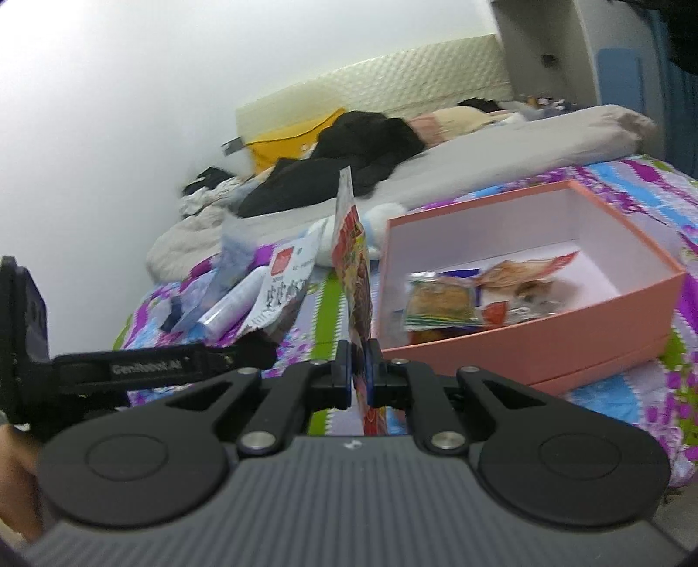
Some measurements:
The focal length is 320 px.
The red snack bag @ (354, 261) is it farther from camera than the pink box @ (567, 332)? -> No
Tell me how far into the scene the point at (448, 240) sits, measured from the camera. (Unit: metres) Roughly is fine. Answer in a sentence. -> The point at (448, 240) sits 0.52m from the camera.
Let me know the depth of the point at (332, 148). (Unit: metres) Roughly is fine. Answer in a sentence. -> The z-distance from the camera to the point at (332, 148) is 1.03m.
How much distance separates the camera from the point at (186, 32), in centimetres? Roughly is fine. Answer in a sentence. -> The point at (186, 32) lies at roughly 158cm from the camera.
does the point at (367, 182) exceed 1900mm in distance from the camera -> No
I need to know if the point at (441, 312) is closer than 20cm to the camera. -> No
